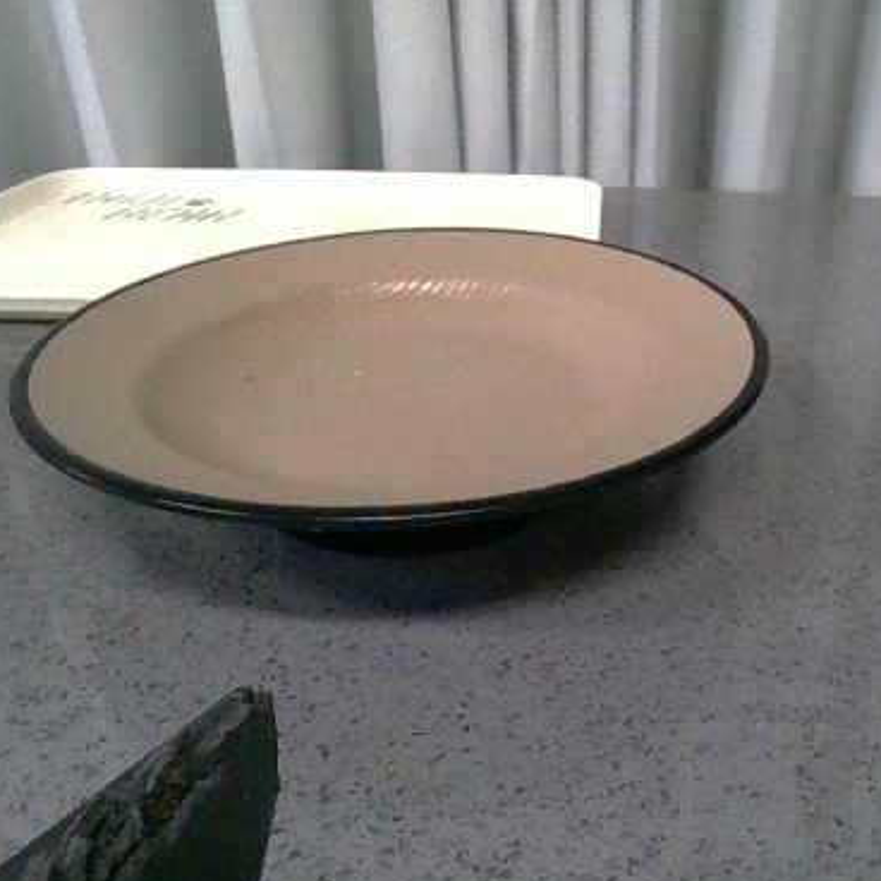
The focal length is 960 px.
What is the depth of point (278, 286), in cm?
35.8
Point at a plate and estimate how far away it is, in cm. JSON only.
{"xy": [343, 386], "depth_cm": 34.1}
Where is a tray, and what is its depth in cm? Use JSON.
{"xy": [63, 240], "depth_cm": 55.7}
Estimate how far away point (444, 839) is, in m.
0.192
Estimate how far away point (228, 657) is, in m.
0.240
